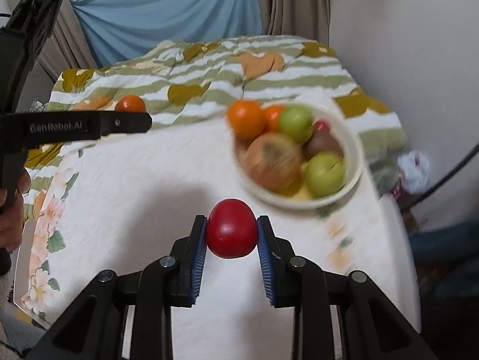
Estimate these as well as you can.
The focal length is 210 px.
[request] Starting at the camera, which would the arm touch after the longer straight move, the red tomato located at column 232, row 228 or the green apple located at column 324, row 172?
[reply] The green apple.
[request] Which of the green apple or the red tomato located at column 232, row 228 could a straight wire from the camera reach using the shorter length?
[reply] The red tomato.
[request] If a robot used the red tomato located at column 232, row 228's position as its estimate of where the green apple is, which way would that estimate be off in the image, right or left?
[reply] Left.
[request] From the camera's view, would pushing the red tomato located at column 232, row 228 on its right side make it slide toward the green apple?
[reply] No.
